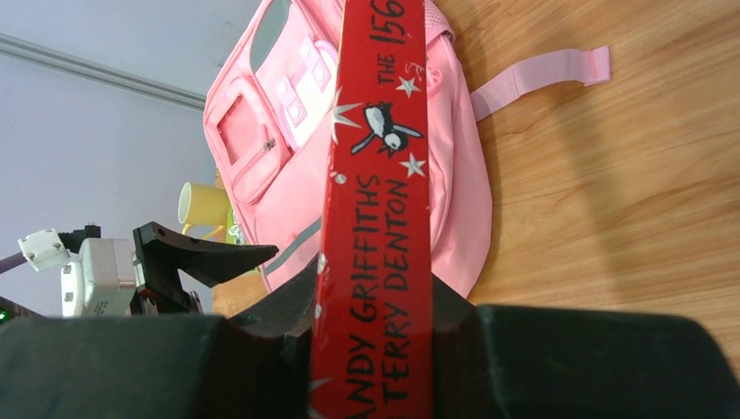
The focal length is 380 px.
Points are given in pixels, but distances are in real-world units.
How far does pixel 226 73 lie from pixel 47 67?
0.59 metres

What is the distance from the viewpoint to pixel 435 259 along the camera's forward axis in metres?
0.30

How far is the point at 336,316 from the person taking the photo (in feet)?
0.22

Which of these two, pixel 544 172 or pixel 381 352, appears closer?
pixel 381 352

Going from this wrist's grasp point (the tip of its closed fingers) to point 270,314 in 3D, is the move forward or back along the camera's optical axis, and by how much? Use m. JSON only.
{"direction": "back", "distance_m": 0.071}

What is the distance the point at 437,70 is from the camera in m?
0.33

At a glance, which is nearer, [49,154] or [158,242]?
[158,242]

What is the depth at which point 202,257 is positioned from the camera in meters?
0.33

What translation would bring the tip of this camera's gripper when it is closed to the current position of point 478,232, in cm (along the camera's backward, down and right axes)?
(-15.8, 0.3, 9.8)

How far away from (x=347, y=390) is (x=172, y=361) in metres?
0.04

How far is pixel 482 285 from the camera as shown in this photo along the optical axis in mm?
315

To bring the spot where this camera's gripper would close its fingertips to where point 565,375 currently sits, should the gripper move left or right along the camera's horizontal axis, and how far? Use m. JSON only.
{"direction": "right", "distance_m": 0.023}

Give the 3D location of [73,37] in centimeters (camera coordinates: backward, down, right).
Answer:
(-76.8, -35.3, -60.6)

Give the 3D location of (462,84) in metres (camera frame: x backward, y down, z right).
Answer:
(-0.330, -0.109, 0.085)

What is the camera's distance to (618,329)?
34 millimetres

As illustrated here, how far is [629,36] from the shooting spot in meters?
0.25

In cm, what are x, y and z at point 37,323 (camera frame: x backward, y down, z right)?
(-3.4, 1.1, -3.1)

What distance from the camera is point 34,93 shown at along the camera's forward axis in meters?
0.78

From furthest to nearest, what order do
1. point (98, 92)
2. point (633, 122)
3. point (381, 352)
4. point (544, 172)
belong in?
1. point (98, 92)
2. point (544, 172)
3. point (633, 122)
4. point (381, 352)

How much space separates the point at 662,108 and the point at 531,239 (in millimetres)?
118

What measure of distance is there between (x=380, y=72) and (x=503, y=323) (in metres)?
0.07

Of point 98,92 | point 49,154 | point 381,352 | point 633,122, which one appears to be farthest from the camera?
point 98,92

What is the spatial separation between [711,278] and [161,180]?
37.97 inches

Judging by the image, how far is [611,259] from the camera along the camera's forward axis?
0.24 metres

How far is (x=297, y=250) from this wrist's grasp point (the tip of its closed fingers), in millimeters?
262

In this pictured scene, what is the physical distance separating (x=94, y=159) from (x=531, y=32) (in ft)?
2.91

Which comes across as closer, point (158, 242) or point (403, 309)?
point (403, 309)
